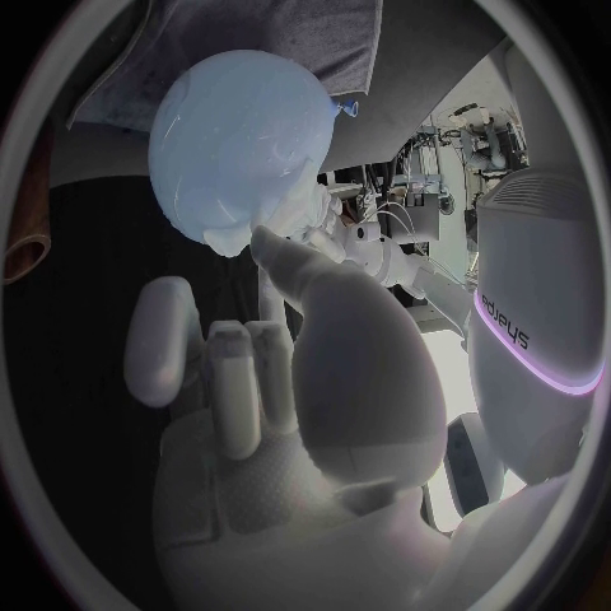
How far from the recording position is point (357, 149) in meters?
0.439

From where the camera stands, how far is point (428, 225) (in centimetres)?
114.2

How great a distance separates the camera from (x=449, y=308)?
1.266 ft

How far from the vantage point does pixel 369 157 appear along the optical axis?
0.500 metres

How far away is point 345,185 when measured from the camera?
4.635ft

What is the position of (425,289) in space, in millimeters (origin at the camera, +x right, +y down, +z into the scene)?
(399, -40, 463)

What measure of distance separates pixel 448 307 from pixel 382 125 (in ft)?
1.423

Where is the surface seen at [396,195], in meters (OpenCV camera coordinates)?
(0.816, -0.751, 1.220)

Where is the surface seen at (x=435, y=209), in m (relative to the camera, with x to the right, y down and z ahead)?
(1.130, -0.642, 1.089)

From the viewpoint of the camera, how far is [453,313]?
0.374m

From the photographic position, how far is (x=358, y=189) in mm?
1424

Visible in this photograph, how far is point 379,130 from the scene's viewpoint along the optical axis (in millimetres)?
323

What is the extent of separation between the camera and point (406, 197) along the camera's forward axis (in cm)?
115.9
